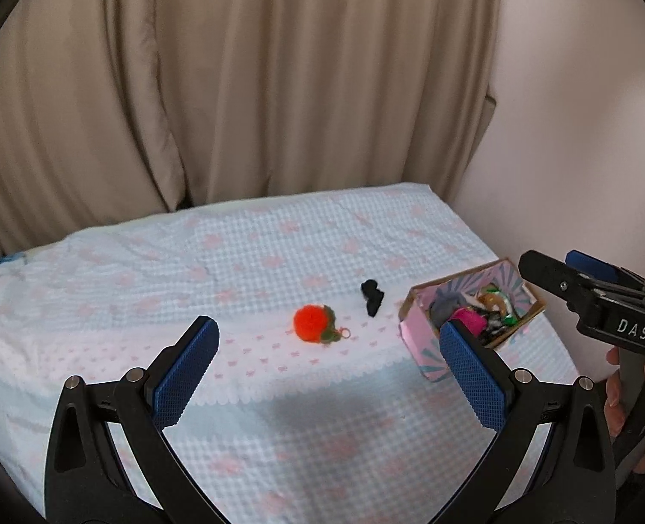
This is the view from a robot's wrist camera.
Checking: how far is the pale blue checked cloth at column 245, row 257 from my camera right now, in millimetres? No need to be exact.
roughly 610mm

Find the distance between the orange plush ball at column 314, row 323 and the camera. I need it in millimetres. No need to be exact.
roughly 471mm

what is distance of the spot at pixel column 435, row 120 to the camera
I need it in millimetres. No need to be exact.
roughly 790mm

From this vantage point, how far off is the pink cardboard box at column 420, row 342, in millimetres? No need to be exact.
roughly 453mm

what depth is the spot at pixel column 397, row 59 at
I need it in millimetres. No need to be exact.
roughly 594mm

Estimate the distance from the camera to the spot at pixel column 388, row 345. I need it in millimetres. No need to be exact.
roughly 481mm

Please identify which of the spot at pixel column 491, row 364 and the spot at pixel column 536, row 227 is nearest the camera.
the spot at pixel column 491, row 364

